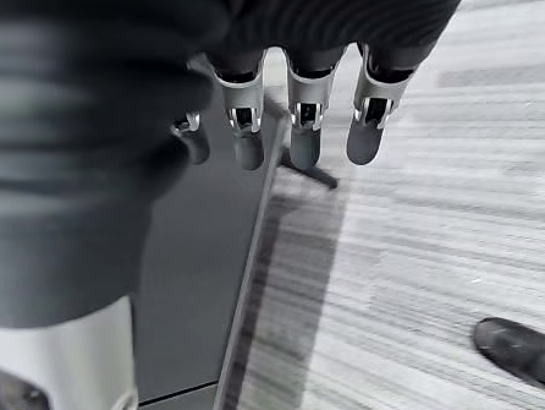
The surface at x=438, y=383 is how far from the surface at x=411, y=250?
21.0 cm
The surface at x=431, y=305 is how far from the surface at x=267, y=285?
32.5 cm
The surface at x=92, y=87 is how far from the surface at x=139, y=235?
2.7 cm
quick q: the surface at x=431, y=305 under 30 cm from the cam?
no
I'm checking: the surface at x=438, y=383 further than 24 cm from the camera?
yes
